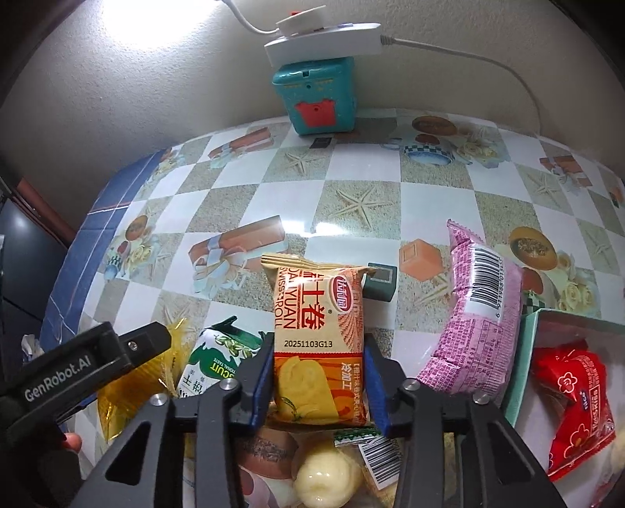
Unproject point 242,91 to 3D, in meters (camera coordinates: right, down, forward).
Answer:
(-0.104, -0.259, 0.253)

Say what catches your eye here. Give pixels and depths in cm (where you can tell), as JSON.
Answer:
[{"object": "teal box", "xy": [316, 98], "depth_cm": 19.2}, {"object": "orange Swiss roll packet", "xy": [318, 332], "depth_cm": 10.5}, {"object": "red packet", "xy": [574, 403]}, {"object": "round pale snack", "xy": [324, 477], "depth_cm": 7.7}, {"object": "clear-wrapped biscuit", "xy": [381, 457]}, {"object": "green biscuit packet", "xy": [219, 356], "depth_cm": 12.3}]

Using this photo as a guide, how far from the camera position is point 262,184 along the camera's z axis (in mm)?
218

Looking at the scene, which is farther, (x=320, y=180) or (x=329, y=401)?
(x=320, y=180)

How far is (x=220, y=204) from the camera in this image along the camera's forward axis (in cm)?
22.0

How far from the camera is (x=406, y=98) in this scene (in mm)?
225

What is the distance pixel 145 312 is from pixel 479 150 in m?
0.371

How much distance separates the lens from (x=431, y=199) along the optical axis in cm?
16.8

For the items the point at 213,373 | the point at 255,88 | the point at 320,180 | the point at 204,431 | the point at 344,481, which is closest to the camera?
the point at 204,431

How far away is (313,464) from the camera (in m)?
0.084

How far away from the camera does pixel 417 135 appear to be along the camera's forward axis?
0.209 metres

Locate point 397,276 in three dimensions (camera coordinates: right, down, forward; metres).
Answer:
(0.051, 0.001, 0.148)

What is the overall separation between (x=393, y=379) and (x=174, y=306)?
0.178 metres

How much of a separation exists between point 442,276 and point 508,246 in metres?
0.066

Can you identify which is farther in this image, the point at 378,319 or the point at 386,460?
the point at 378,319

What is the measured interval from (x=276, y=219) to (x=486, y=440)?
19.4 centimetres

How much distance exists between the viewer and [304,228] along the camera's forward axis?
0.181 meters

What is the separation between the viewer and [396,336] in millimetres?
132
